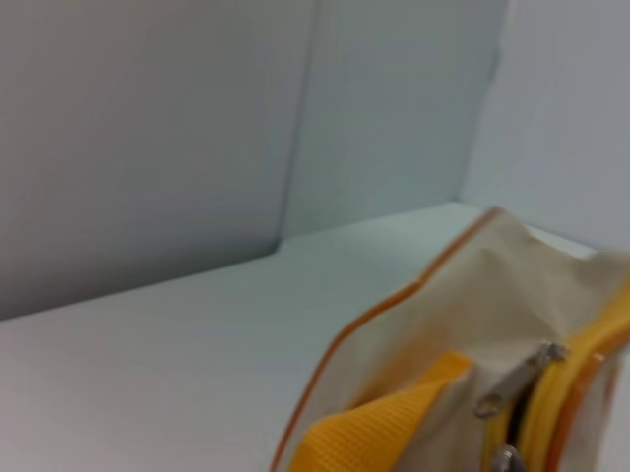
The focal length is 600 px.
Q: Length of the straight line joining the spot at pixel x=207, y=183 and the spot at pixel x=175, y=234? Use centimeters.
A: 4.5 centimeters
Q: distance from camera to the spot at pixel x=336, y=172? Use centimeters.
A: 58.6 centimeters
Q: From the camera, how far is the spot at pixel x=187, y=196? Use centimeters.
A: 44.0 centimeters
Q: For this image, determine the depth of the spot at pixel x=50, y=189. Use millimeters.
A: 352 millimeters
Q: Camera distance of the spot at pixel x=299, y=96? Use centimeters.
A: 50.3 centimeters
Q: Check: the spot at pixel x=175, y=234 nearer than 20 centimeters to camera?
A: no
